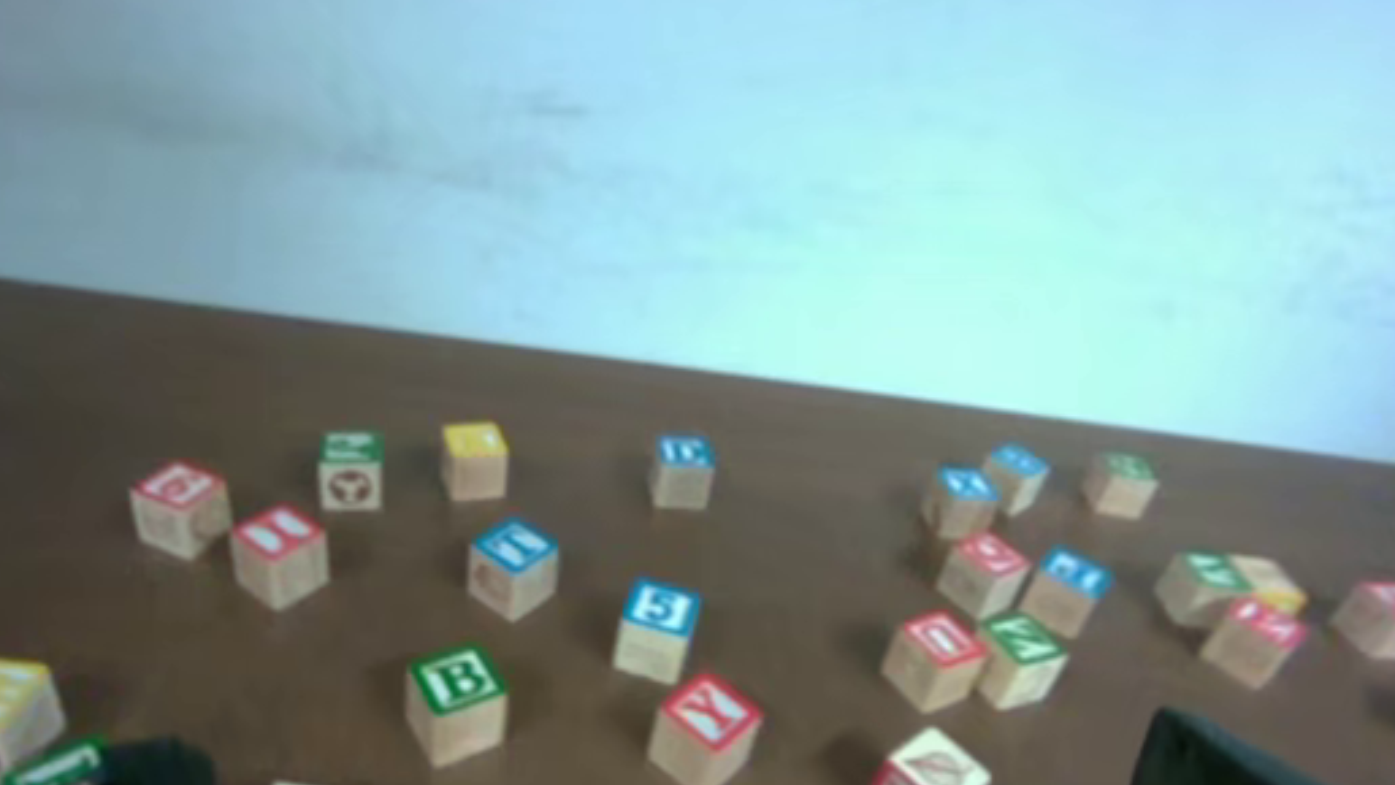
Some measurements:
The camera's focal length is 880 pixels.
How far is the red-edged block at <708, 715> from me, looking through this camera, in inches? The red-edged block at <708, 715> sits about 13.5 inches away.
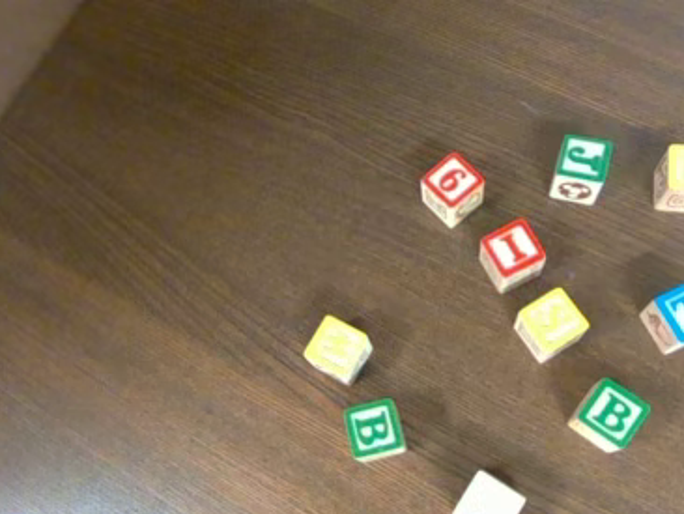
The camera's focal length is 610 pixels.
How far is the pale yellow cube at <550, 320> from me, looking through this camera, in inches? The pale yellow cube at <550, 320> sits about 14.1 inches away.
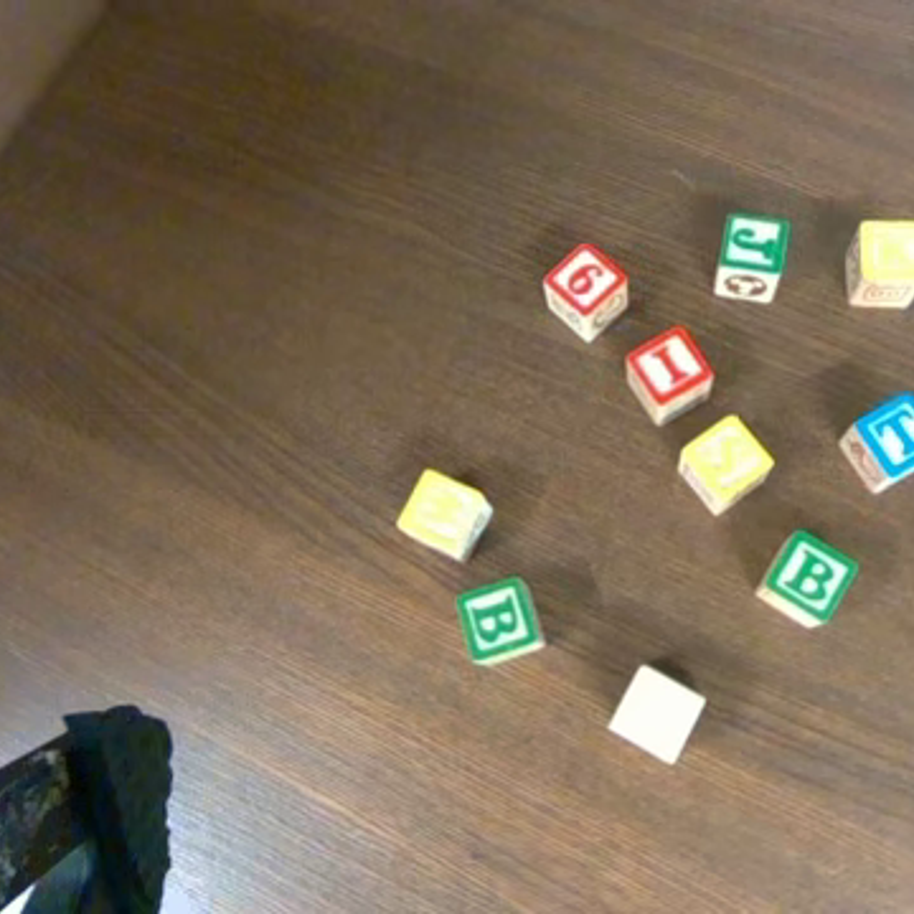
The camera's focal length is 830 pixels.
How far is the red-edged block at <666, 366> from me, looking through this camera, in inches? The red-edged block at <666, 366> sits about 15.1 inches away.
